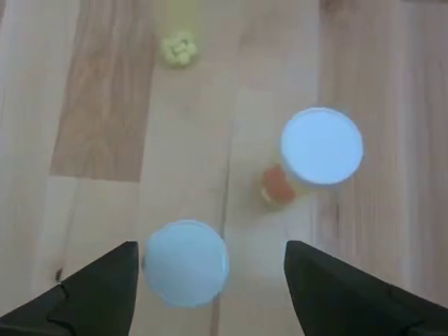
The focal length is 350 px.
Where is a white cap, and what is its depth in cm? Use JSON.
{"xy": [186, 255], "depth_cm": 10.7}
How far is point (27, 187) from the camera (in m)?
0.178
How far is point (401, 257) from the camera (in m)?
0.164
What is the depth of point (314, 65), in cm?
18.7
